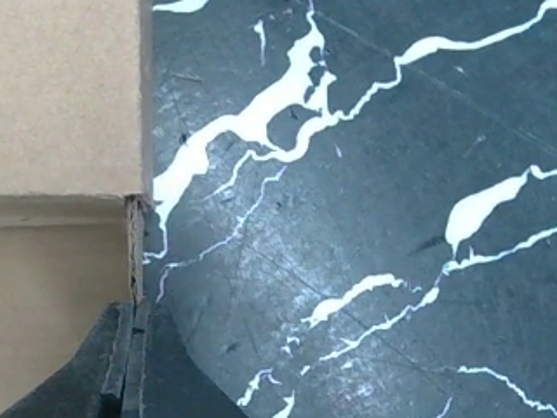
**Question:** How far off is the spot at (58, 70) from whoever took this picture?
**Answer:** around 131 mm

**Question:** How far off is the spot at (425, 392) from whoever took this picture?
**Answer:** around 202 mm

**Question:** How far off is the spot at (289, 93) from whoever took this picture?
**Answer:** around 201 mm

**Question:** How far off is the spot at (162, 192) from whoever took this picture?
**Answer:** around 195 mm

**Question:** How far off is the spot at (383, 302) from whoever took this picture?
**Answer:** around 202 mm

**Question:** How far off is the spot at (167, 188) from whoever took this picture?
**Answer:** around 195 mm

